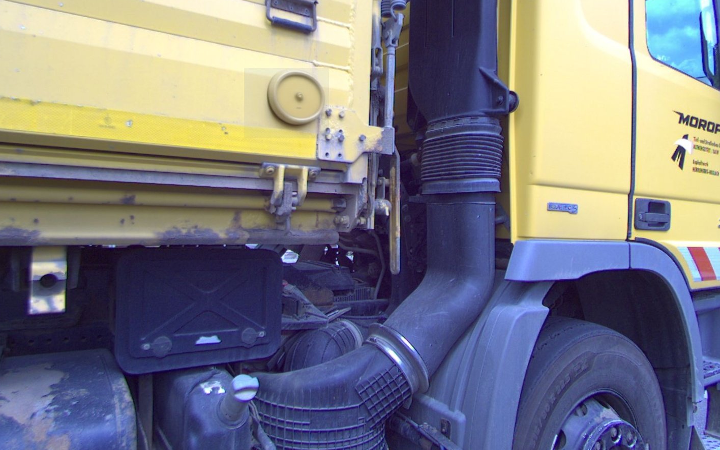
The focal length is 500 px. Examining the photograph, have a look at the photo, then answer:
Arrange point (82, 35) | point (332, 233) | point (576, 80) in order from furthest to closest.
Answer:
1. point (332, 233)
2. point (576, 80)
3. point (82, 35)

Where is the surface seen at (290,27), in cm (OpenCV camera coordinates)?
(-16, -44, 114)

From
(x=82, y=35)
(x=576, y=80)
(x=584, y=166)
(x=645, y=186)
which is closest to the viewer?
(x=82, y=35)

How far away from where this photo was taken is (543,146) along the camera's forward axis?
65.4 inches

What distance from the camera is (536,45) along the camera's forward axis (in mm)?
1461

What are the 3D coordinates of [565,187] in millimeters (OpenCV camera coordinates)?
(666, -118, 1653)

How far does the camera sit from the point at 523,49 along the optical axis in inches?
63.3

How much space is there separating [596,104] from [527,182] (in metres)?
0.31

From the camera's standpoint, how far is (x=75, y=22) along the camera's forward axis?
119 centimetres

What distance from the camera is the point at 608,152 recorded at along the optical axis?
1.76 meters

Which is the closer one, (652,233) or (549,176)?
(549,176)

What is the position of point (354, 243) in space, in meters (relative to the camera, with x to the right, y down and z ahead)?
(-0.03, 0.09, 2.70)

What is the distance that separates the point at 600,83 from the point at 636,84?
0.38 metres

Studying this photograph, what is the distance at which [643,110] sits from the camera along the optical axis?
77.4 inches

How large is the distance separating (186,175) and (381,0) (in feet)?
1.99

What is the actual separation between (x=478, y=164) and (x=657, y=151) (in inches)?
29.6

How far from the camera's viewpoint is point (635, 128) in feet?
6.26

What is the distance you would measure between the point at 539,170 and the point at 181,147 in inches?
44.1

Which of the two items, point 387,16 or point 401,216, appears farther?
point 401,216

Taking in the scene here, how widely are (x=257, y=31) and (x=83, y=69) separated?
1.50 ft

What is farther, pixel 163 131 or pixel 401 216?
pixel 401 216

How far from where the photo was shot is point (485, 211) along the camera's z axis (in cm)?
172

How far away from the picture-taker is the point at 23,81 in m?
1.11
